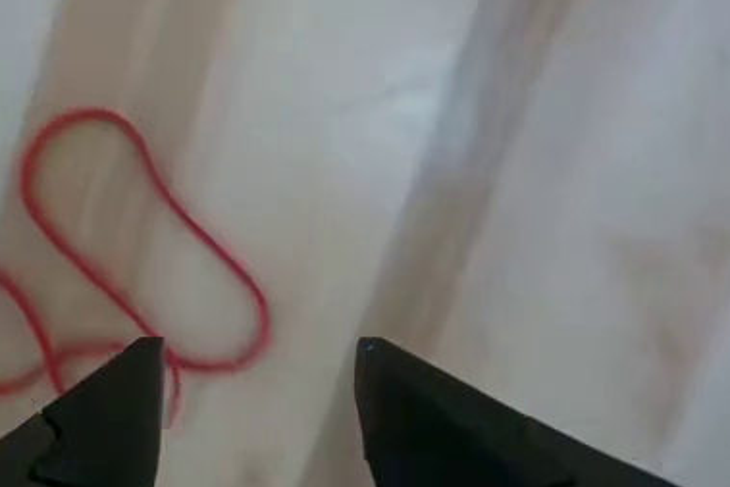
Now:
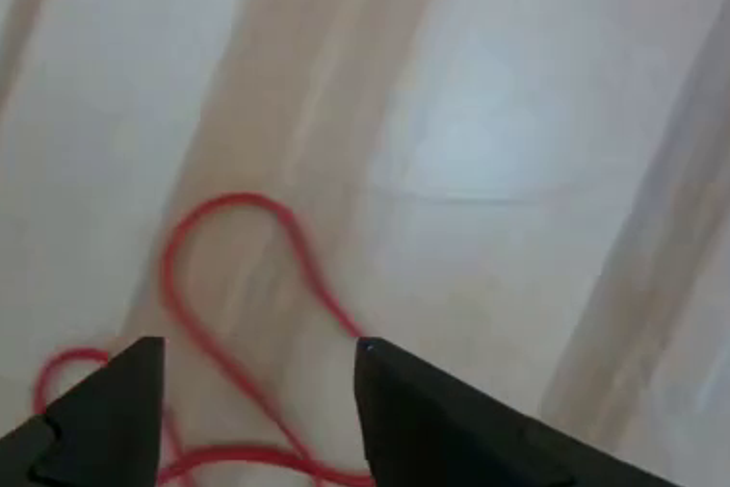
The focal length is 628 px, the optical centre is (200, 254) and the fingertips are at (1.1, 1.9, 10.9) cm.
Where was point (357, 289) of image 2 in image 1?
[199, 195]
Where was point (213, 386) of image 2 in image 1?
[75, 285]
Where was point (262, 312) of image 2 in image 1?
[116, 217]
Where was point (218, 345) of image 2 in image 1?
[78, 248]
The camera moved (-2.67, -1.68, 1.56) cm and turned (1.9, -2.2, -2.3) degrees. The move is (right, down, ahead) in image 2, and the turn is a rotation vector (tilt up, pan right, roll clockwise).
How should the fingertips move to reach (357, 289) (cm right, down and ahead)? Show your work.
Match in image 1: (199, 195)
Lens distortion: small
Corrected for the turn = (199, 195) rotated by (-1.9, 2.2, 2.3) degrees = (225, 216)
Shift in x = 225 - 357 = -132 px
Pixels from centre = 225 - 200 = 25 px
Depth = (focal length * move right - pixels from centre * move ahead) / shift = (628 * (-2.67) - 25 * 1.56) / (-132) = (-1676.76 - 39) / (-132) = -1715.76 / (-132) = 13.0 cm
Right of the camera = (x - centre x) * depth / focal length = (357 - 200) * 13.0 / 628 = 3.2 cm
Down from the camera = (y - centre y) * depth / focal length = (289 - 254) * 13.0 / 628 = 0.7 cm
From the fingertips = (right, down, depth) - fingertips = (3.2, 0.7, 13.0) - (1.1, 1.9, 10.9) = (2.1, -1.2, 2.1) cm
Between the fingers? no
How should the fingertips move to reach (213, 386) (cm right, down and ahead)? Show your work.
Match in image 1: (75, 285)
Lens distortion: small
Corrected for the turn = (75, 285) rotated by (-1.9, 2.2, 2.3) degrees = (98, 301)
Shift in x = 98 - 213 = -115 px
Pixels from centre = 98 - 200 = -102 px
Depth = (focal length * move right - pixels from centre * move ahead) / shift = (628 * (-2.67) - (-102) * 1.56) / (-115) = (-1676.76 - (-159.12)) / (-115) = -1517.64 / (-115) = 13.2 cm
Right of the camera = (x - centre x) * depth / focal length = (213 - 200) * 13.2 / 628 = 0.3 cm
Down from the camera = (y - centre y) * depth / focal length = (386 - 254) * 13.2 / 628 = 2.8 cm
From the fingertips = (right, down, depth) - fingertips = (0.3, 2.8, 13.2) - (1.1, 1.9, 10.9) = (-0.8, 0.9, 2.3) cm
Between the fingers? no
